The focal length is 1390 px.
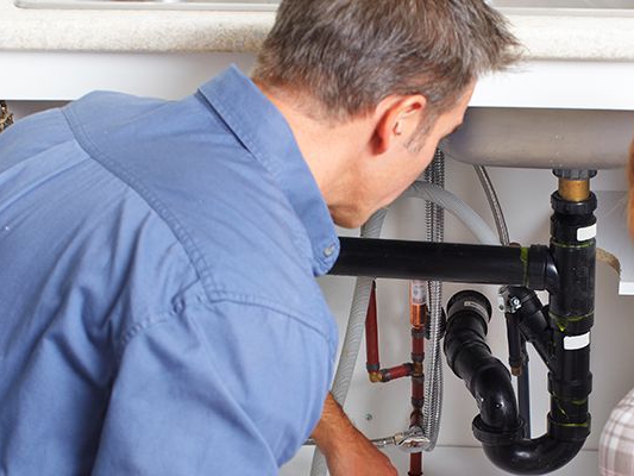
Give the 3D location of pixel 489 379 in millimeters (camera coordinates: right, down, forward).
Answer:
(214, 175, 1721)

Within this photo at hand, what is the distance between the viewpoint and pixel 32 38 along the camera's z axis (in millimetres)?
1562

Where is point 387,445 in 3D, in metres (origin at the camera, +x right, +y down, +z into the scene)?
(0.10, 0.30, 1.98)

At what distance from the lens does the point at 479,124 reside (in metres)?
1.58

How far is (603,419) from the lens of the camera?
218cm

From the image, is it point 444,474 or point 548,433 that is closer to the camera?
point 548,433

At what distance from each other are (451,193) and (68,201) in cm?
89

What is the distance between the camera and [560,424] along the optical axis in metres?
1.76

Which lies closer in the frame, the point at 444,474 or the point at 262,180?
the point at 262,180

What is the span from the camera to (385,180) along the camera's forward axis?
1.19 meters

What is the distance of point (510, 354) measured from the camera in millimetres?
1826

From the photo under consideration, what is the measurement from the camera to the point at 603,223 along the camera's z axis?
74.3 inches

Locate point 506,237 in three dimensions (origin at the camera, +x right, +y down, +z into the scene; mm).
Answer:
(252, -1, 1850)

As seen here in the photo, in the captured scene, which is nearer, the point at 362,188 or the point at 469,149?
the point at 362,188

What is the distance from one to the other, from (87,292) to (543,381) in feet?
4.42

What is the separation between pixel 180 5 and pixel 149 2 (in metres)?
0.04

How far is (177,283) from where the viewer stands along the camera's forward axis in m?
0.90

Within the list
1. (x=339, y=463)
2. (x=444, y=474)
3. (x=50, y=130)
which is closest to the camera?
(x=50, y=130)

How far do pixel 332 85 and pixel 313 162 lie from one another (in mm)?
63

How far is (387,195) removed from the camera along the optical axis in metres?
1.23

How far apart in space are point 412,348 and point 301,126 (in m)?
0.93

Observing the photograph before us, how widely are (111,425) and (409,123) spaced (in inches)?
15.3

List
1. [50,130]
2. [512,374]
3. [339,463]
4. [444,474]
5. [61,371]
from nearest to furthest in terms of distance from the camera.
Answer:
[61,371] < [50,130] < [339,463] < [512,374] < [444,474]
